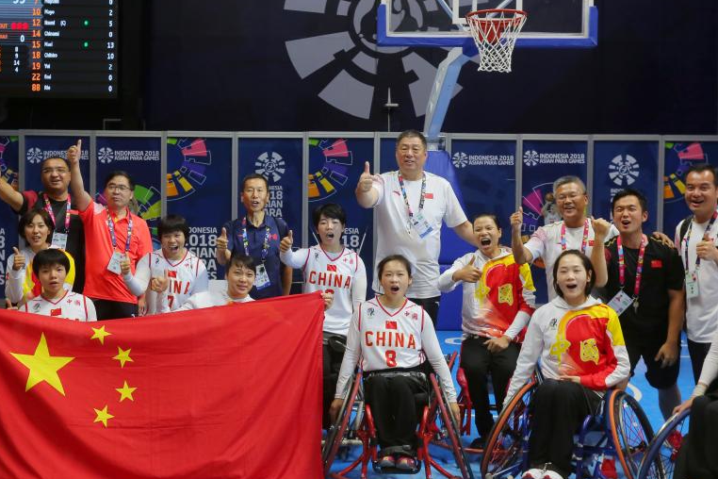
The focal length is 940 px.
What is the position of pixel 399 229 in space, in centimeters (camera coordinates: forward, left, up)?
(608, -26, 6)

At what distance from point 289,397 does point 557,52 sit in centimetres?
879

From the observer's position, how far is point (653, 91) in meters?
12.7

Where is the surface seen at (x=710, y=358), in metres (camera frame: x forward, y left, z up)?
(4.80, -1.76, -0.60)

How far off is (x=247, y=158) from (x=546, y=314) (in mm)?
7279

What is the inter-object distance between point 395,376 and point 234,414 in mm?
893

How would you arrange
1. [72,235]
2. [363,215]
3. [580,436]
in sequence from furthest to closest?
[363,215]
[72,235]
[580,436]

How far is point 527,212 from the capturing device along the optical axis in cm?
1199

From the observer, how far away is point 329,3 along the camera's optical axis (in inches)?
492

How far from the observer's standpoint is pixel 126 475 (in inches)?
191

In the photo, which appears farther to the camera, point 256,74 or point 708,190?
point 256,74

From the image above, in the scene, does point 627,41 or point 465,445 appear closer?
point 465,445

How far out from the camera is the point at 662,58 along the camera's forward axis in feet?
41.7

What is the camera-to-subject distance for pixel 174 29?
40.5 ft

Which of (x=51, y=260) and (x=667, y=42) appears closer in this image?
(x=51, y=260)

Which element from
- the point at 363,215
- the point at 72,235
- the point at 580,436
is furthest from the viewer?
the point at 363,215

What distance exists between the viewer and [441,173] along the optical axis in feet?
32.9

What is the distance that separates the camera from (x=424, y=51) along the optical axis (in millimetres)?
12559

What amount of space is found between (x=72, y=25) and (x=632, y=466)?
8521mm

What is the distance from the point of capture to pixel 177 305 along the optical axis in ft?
19.8

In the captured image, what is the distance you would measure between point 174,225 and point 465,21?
4698mm

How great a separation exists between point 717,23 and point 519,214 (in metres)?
8.56

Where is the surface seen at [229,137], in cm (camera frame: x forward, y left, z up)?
(1181, 164, 130)
